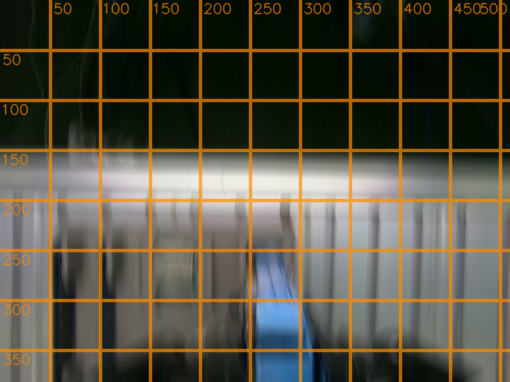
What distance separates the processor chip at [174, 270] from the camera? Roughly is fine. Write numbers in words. Twenty-six centimetres
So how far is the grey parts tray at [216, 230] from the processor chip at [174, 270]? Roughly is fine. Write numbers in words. Five centimetres
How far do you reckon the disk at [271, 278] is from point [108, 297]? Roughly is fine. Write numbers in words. Sixteen centimetres
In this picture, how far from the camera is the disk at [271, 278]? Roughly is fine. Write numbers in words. Eighteen centimetres
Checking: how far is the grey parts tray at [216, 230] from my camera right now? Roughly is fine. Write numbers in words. Twenty-seven centimetres
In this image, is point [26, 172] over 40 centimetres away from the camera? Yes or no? No
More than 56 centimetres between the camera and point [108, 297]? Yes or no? No
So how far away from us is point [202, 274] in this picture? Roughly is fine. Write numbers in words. Twenty-six centimetres
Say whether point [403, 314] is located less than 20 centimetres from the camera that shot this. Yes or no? No
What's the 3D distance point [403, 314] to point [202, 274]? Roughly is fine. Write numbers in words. Eighteen centimetres
